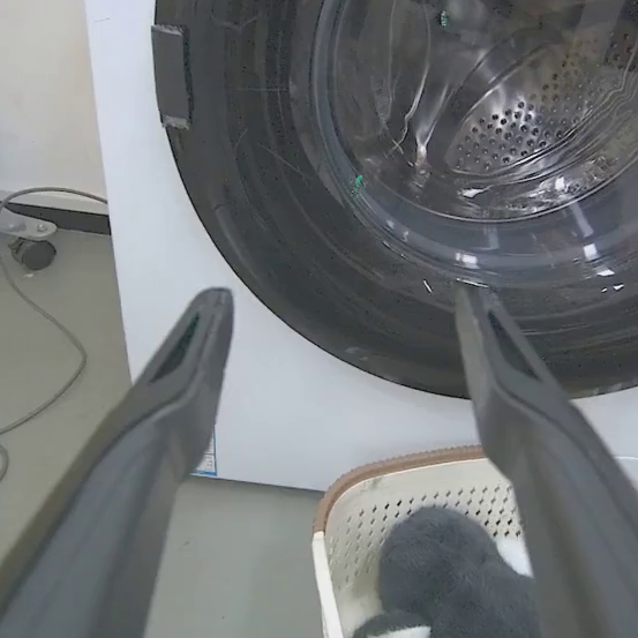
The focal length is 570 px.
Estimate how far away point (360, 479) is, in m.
0.497
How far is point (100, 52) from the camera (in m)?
0.381
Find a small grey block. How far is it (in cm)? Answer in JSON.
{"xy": [172, 90], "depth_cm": 35.7}
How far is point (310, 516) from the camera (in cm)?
62.8
